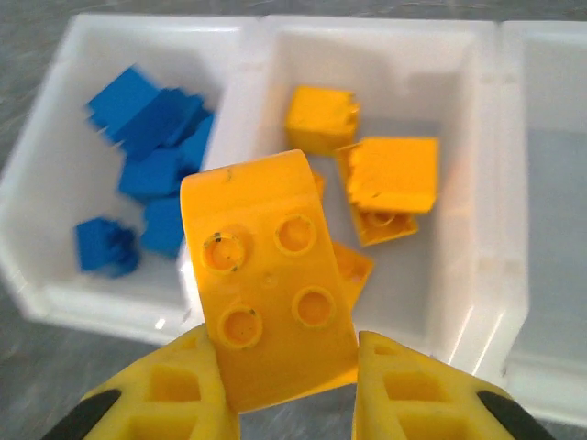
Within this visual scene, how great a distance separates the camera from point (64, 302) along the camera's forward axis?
20.0 cm

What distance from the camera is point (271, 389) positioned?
0.255 feet

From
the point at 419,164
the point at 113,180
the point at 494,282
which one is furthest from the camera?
the point at 113,180

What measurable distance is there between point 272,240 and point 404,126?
19.6 centimetres

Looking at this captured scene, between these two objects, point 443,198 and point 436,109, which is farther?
point 436,109

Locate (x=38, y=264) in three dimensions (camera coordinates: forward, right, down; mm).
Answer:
(201, -146, 27)

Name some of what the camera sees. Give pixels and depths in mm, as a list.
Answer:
- blue bricks (151, 137): 223 mm

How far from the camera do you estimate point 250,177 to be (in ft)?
0.275

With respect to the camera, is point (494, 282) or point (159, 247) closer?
point (494, 282)

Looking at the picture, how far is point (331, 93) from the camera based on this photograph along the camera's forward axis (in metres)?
0.226

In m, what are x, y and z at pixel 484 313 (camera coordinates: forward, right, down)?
(0.136, 0.072, 0.037)

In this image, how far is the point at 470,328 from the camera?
14.3 cm

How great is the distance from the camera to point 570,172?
0.223 m

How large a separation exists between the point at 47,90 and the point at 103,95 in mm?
29

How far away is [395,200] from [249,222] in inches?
4.84

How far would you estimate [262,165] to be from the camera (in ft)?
0.282

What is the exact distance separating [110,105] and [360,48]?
0.482 ft

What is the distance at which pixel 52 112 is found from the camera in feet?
0.654
